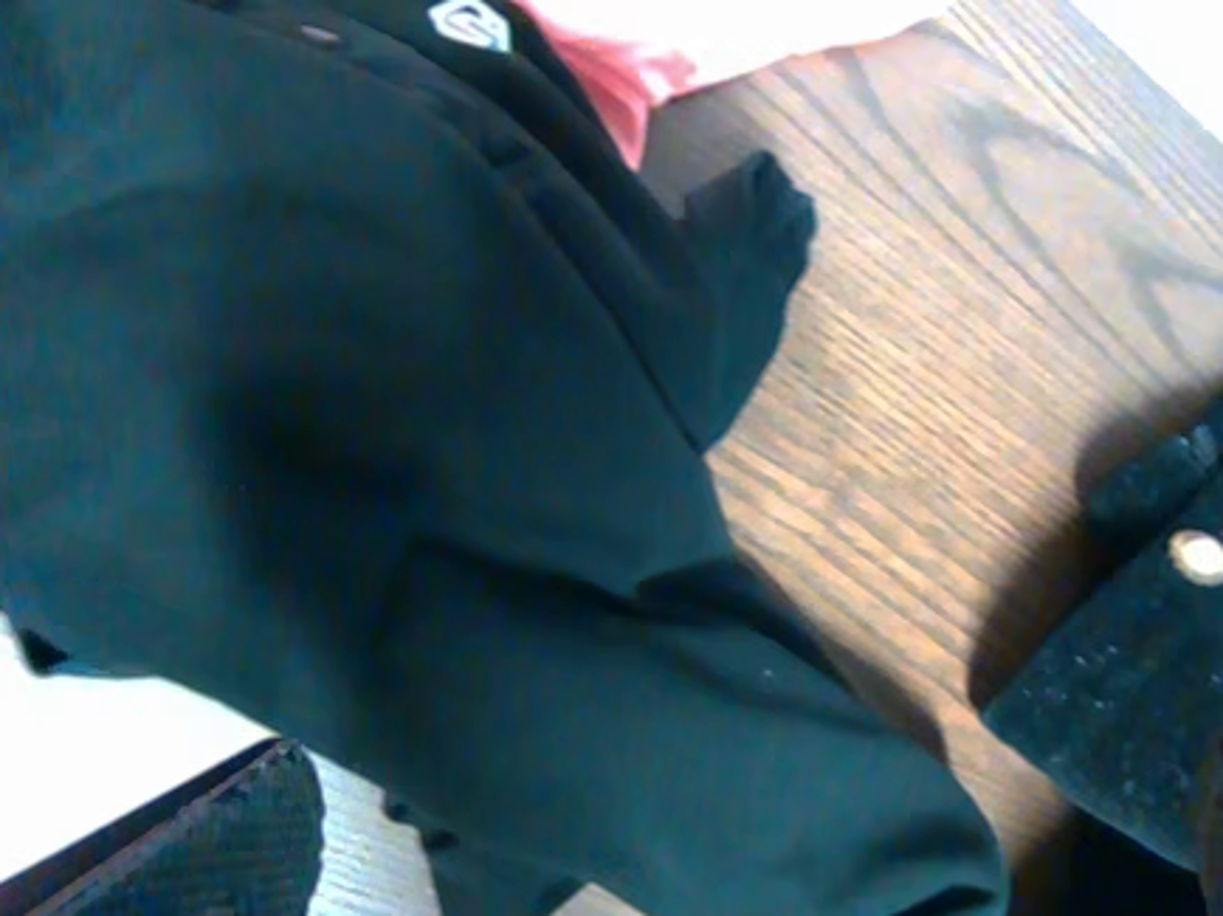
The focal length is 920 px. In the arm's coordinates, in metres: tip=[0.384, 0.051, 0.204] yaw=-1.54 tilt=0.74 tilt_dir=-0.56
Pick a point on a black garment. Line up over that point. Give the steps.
Black garment: at (300, 356)
Going straight down, the gripper lands at: (461, 667)
Gap right in the picture ≈ -0.042 m
Gap up in the picture ≈ 0.069 m
Picture right, in the arm's axes = (cos(yaw), sin(yaw)) = (cos(-1.54), sin(-1.54)) = (0.031, -1.000)
Picture up, in the arm's axes = (-sin(yaw), cos(yaw)) = (1.000, 0.031)
Move = gap right × picture right + gap up × picture up = -0.042 × (0.031, -1.000) + 0.069 × (1.000, 0.031) = (0.068, 0.044) m
Goal = tip + move = (0.384, 0.051) + (0.068, 0.044) = (0.452, 0.095) m
Distance to move = √(0.068² + 0.044²) = 0.081 m
Lined up before the move (within 0.02 m)? 0.081 ≥ 0.02, so no
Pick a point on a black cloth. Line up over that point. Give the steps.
Black cloth: at (1176, 663)
Going straight down, the gripper lands at: (461, 667)
Gap right in the picture ≈ 0.288 m
Gap up in the picture ≈ -0.010 m
Picture right, in the arm's axes = (cos(yaw), sin(yaw)) = (cos(-1.54), sin(-1.54)) = (0.031, -1.000)
Picture up, in the arm's axes = (-sin(yaw), cos(yaw)) = (1.000, 0.031)
Move = gap right × picture right + gap up × picture up = 0.288 × (0.031, -1.000) + (-0.010) × (1.000, 0.031) = (-0.001, -0.288) m
Goal = tip + move = (0.384, 0.051) + (-0.001, -0.288) = (0.383, -0.237) m
Distance to move = √((-0.001)² + (-0.288)²) = 0.288 m
Lined up before the move (within 0.02 m)? 0.288 ≥ 0.02, so no
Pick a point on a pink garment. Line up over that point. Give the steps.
Pink garment: at (663, 21)
Going straight down, the gripper lands at: (461, 667)
Gap right in the picture ≈ 0.069 m
Gap up in the picture ≈ 0.222 m
Picture right, in the arm's axes = (cos(yaw), sin(yaw)) = (cos(-1.54), sin(-1.54)) = (0.031, -1.000)
Picture up, in the arm's axes = (-sin(yaw), cos(yaw)) = (1.000, 0.031)
Move = gap right × picture right + gap up × picture up = 0.069 × (0.031, -1.000) + 0.222 × (1.000, 0.031) = (0.224, -0.062) m
Goal = tip + move = (0.384, 0.051) + (0.224, -0.062) = (0.608, -0.011) m
Distance to move = √(0.224² + (-0.062)²) = 0.232 m
Lined up before the move (within 0.02 m)? 0.232 ≥ 0.02, so no
